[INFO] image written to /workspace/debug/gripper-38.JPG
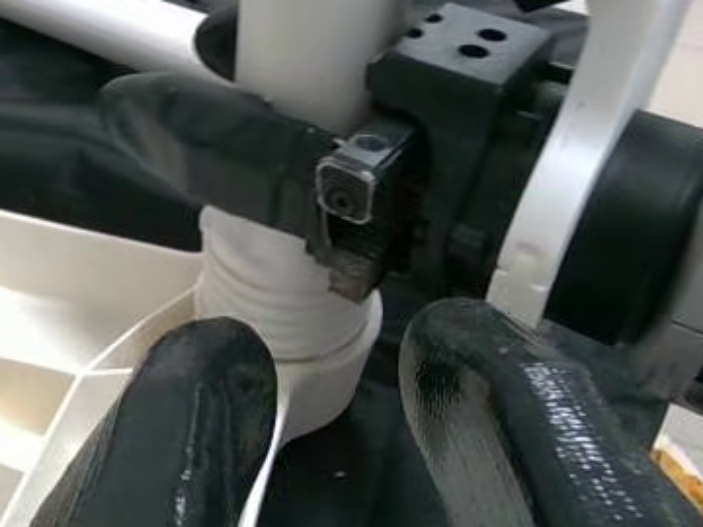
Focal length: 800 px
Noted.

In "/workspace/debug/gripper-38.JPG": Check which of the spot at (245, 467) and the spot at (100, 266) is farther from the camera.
The spot at (100, 266), I'd say.
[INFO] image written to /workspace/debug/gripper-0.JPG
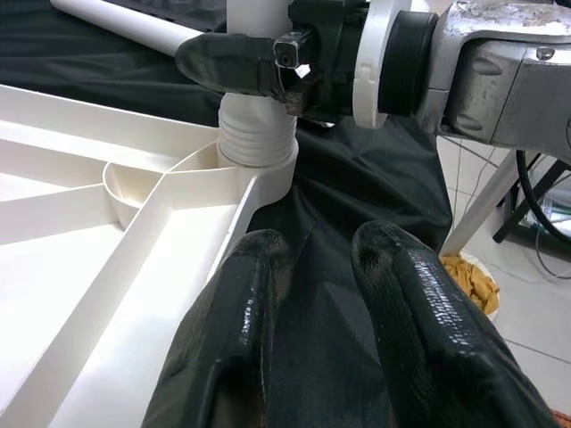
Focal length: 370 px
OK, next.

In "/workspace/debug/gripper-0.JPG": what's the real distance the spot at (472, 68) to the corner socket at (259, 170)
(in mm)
Roughly 115 millimetres in a straight line.
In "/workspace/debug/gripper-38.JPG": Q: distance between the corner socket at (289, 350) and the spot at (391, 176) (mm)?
Roughly 64 millimetres in a straight line.
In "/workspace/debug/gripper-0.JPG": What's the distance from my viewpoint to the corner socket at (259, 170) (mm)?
Looks like 208 millimetres.
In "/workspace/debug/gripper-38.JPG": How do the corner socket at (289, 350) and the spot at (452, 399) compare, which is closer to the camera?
Going with the spot at (452, 399).
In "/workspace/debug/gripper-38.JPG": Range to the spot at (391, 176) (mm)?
I'd estimate 142 millimetres.
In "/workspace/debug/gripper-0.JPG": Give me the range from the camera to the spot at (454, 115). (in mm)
That's 156 millimetres.
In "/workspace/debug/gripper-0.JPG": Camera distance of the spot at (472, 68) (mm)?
Somewhere near 140 millimetres.
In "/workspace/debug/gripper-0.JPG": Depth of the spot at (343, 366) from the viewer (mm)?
Depth: 160 millimetres.
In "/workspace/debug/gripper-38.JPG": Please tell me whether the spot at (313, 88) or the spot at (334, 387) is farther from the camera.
The more distant is the spot at (334, 387).
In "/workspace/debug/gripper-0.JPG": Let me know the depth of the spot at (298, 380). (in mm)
Maybe 153 millimetres.
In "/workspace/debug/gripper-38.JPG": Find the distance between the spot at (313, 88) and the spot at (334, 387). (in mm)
82 millimetres or so.
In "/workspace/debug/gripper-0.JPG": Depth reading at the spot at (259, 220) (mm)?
It's 220 millimetres away.
